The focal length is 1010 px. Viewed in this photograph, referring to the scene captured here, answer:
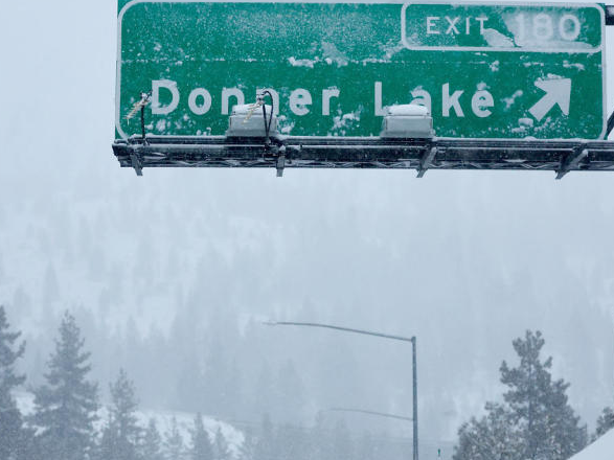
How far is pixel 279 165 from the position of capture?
15.2 meters

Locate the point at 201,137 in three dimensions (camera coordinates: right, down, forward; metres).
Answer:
(-1.56, -1.37, 14.95)

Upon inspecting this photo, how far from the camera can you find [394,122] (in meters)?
14.9

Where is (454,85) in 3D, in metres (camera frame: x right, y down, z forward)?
(2.18, -2.15, 15.35)

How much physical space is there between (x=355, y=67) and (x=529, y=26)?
272cm

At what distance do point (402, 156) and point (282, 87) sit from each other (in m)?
2.05

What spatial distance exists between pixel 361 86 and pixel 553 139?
2941mm

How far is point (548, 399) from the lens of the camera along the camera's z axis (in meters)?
65.5

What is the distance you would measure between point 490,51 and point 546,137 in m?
1.53

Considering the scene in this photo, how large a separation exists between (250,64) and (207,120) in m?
1.07

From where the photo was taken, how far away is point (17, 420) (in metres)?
71.0

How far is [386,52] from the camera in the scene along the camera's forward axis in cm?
1534

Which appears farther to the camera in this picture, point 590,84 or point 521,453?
point 521,453

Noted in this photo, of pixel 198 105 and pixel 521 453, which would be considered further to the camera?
pixel 521 453

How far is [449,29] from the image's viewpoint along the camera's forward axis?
51.0 ft

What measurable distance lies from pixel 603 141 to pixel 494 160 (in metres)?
1.58

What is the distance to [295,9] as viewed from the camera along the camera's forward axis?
1548 cm

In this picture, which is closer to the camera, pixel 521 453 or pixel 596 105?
pixel 596 105

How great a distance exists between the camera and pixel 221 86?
15.1 m

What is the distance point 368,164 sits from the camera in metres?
15.3

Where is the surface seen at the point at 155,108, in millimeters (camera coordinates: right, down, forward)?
(-2258, -1816, 15055)
